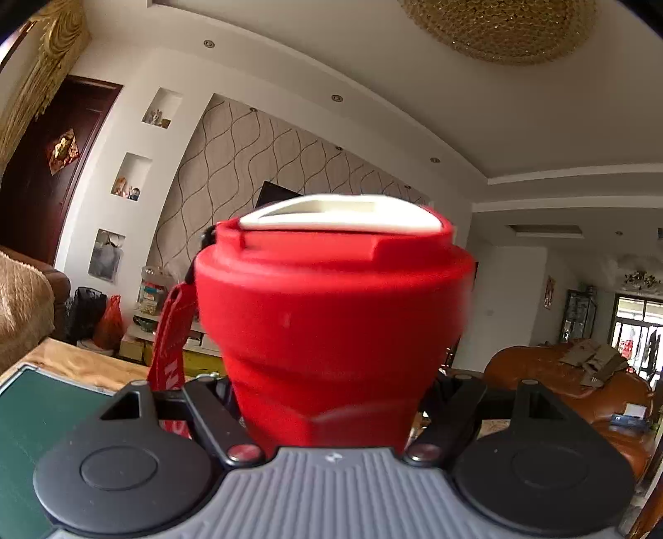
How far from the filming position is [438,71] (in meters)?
1.879

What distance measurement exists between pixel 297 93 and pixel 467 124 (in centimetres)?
166.6

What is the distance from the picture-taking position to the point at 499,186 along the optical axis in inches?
129.21

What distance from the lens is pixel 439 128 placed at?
2682mm

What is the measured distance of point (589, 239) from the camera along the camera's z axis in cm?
314.0

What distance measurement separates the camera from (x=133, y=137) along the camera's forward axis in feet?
6.275

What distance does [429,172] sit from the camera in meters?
3.473

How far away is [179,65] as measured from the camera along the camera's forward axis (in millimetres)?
1966

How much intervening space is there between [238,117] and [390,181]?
5.849ft

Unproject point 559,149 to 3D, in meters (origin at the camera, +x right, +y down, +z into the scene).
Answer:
(2.184, -1.367, 2.177)

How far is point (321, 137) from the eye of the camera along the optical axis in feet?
9.144

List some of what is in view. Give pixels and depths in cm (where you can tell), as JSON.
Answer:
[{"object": "brown leather sofa", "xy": [579, 389], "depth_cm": 154.7}, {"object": "green mat", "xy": [37, 423]}, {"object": "wooden table", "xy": [79, 361], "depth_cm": 57.4}, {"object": "red strap", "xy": [170, 336]}, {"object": "red collapsible container", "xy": [332, 315]}, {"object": "white lid", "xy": [344, 216]}]

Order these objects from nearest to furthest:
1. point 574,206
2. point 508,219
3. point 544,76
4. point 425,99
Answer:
point 544,76
point 425,99
point 574,206
point 508,219

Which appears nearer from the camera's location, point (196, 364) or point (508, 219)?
point (196, 364)

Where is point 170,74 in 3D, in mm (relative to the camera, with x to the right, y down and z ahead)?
(-1468, -1912, 1948)

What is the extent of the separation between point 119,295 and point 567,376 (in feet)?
11.171

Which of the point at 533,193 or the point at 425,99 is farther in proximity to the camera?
the point at 533,193

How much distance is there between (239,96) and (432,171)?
240.5 cm
